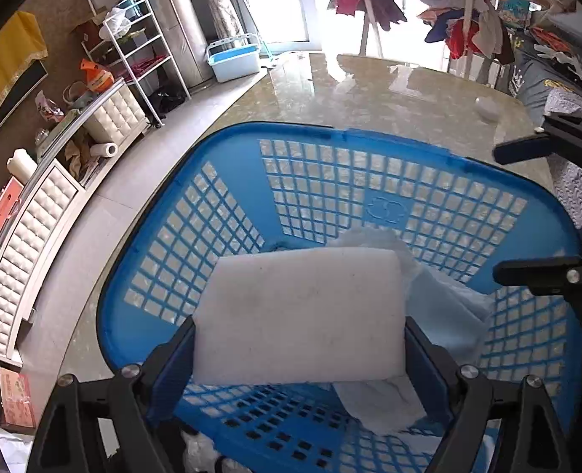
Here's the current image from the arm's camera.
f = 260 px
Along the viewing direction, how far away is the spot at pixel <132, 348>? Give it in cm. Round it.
About 11 centimeters from the camera.

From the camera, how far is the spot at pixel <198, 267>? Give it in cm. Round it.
18 centimeters or so.

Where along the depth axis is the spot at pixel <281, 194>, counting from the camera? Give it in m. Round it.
0.22 meters.

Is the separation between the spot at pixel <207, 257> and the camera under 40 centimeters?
yes

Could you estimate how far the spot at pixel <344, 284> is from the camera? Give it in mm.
That's 105 millimeters.

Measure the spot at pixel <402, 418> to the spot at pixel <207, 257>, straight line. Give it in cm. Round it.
About 19 centimeters.

